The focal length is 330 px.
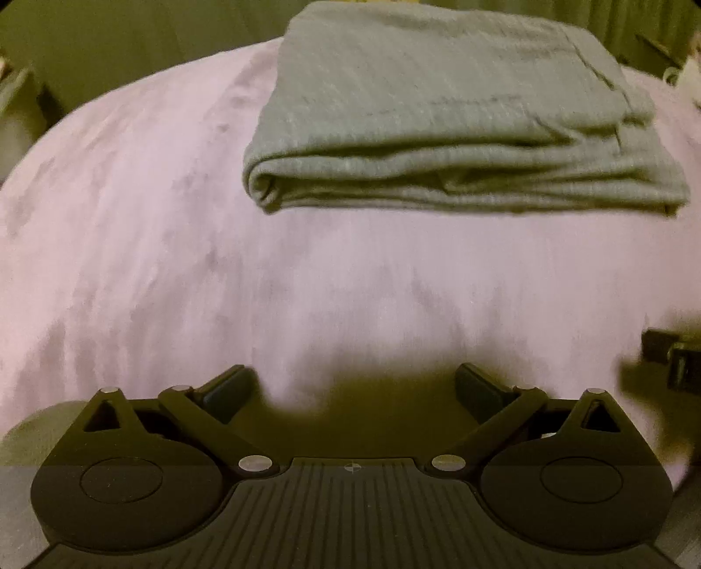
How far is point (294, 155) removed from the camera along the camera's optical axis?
160 millimetres

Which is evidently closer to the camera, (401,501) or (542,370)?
(401,501)

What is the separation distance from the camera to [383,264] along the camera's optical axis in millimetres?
162

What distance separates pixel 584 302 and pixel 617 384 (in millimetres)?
48

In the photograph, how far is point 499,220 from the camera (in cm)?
17.0

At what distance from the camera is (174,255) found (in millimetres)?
177

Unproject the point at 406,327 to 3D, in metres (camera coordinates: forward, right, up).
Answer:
(0.145, 0.027, -0.018)

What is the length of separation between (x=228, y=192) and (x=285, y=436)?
15.3 cm

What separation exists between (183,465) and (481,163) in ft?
0.576

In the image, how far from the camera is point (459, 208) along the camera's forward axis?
0.176 m

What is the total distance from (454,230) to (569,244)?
7.3cm

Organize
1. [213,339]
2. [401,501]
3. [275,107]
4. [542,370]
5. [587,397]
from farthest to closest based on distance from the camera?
[275,107] → [213,339] → [542,370] → [587,397] → [401,501]

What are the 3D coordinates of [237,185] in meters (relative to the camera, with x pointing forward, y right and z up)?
(0.201, -0.073, 0.068)

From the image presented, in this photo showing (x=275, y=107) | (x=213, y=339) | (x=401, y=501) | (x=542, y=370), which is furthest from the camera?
(x=275, y=107)

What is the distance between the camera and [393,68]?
0.587 feet

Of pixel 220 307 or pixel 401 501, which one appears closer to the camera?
pixel 401 501

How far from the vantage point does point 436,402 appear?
12.9cm

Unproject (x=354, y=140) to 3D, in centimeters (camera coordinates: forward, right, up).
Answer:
(15.0, 0.4, 7.3)

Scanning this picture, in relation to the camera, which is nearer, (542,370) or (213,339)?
(542,370)

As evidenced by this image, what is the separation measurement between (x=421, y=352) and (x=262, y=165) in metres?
0.124

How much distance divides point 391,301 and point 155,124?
1.023 ft

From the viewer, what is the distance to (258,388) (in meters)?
0.137

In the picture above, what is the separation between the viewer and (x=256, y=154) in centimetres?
16.5
